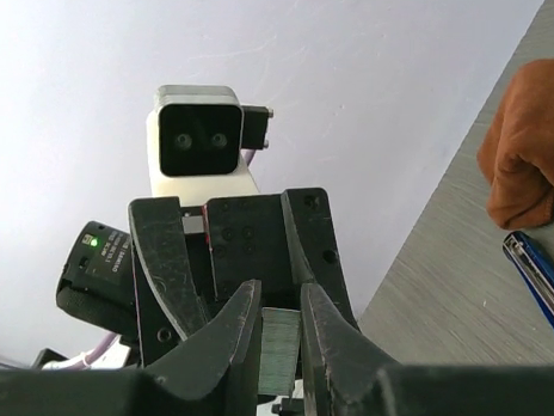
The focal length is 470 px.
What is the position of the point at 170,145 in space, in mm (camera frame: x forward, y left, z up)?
(237, 53, 31)

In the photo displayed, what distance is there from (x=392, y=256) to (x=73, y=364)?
521mm

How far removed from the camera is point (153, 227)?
8.06 inches

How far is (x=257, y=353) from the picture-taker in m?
0.108

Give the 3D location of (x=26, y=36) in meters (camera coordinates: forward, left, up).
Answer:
(0.623, 0.323, 0.221)

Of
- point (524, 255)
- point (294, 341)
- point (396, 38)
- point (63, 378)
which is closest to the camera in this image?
point (63, 378)

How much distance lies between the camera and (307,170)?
722 millimetres

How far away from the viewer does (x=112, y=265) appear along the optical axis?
0.281 m

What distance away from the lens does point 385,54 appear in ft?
2.247

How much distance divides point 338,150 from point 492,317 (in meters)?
0.340

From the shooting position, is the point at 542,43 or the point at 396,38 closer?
the point at 542,43

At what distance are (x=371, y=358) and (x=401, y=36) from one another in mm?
675

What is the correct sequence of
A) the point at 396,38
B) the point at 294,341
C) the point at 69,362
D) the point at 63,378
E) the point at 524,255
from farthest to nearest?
1. the point at 396,38
2. the point at 69,362
3. the point at 524,255
4. the point at 294,341
5. the point at 63,378

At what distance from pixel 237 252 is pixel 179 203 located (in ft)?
0.114

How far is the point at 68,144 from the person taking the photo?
668 millimetres

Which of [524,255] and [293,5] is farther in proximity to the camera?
[293,5]

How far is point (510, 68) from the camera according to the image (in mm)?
653

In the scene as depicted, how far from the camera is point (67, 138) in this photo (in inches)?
26.19

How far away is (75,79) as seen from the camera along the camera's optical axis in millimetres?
645

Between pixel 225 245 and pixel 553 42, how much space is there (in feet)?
1.849

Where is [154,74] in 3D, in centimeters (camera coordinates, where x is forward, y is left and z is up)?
(65.6, 16.7, 18.1)

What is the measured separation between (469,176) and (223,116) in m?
0.483

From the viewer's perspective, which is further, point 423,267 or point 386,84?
point 386,84
